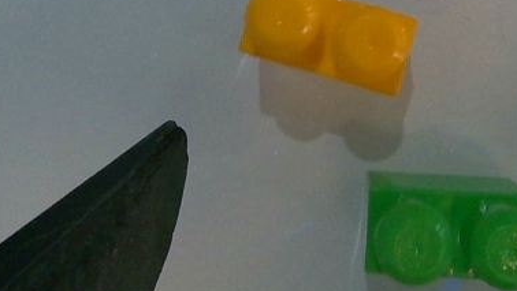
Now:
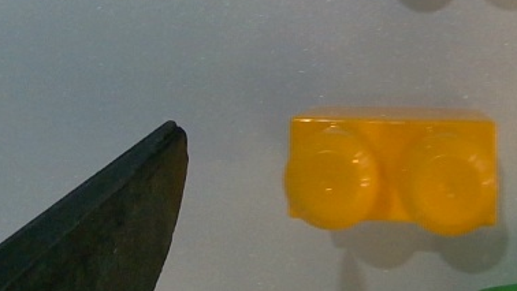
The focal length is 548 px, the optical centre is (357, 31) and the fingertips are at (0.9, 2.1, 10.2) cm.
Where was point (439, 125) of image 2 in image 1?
[375, 9]
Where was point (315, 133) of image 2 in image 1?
out of view
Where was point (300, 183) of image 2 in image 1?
[258, 10]
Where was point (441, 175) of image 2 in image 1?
[367, 30]
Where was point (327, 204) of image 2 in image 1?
[273, 29]
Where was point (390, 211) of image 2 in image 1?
[320, 62]
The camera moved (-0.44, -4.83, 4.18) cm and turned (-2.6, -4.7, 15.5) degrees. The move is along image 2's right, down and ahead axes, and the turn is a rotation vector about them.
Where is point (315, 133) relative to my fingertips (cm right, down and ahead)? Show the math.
In image 1: out of view, so can't triangulate
Estimated depth ~ 15.1 cm
Right of the camera = (x - centre x) * depth / focal length = (315 - 357) * 15.1 / 548 = -1.2 cm
Down from the camera = (y - centre y) * depth / focal length = (133 - 31) * 15.1 / 548 = 2.8 cm
From the fingertips = (right, down, depth) - fingertips = (-1.2, 2.8, 15.1) - (0.9, 2.1, 10.2) = (-2.1, 0.7, 4.9) cm
Would the fingertips close on that exact spot? no
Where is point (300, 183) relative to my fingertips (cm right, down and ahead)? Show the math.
In image 1: (258, 10)
Lens distortion: small
Without the rotation = (258, 10) rotated by (2.6, 4.7, -15.5) degrees = (298, 7)
Disparity in y = 7 - 183 = -176 px
Pixels from centre = 7 - 31 = -24 px
Depth = (focal length * move down - pixels from centre * move ahead) / disparity = (548 * (-4.83) - (-24) * 4.18) / (-176) = (-2646.84 - (-100.32)) / (-176) = -2546.52 / (-176) = 14.5 cm
Right of the camera = (x - centre x) * depth / focal length = (300 - 357) * 14.5 / 548 = -1.5 cm
Down from the camera = (y - centre y) * depth / focal length = (183 - 31) * 14.5 / 548 = 4.0 cm
From the fingertips = (right, down, depth) - fingertips = (-1.5, 4.0, 14.5) - (0.9, 2.1, 10.2) = (-2.4, 1.9, 4.3) cm
Would the fingertips close on that exact spot? no
